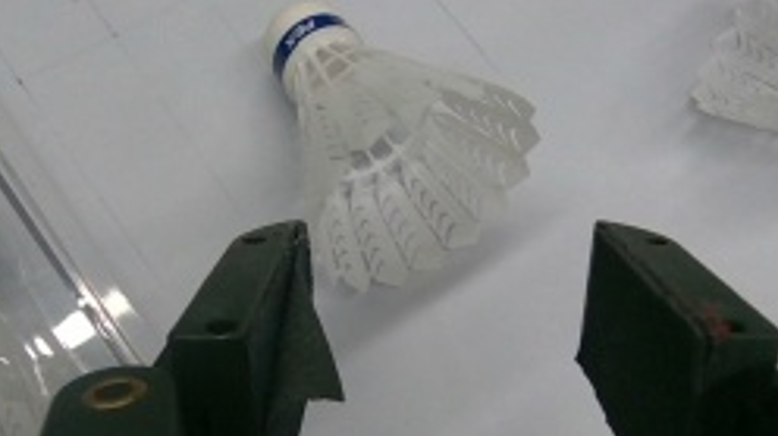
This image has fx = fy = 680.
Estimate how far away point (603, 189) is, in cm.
20.8
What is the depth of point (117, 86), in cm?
19.7
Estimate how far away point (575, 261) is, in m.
0.201
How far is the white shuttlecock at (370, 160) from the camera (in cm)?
17.0
